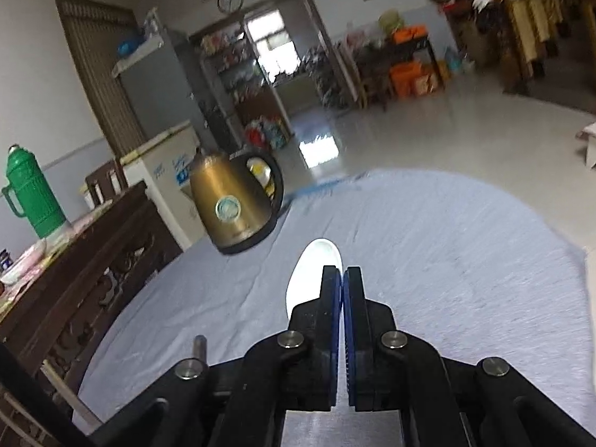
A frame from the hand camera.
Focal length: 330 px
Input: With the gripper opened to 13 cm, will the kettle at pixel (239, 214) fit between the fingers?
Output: No.
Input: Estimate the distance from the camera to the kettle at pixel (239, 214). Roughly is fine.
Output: 64 cm.
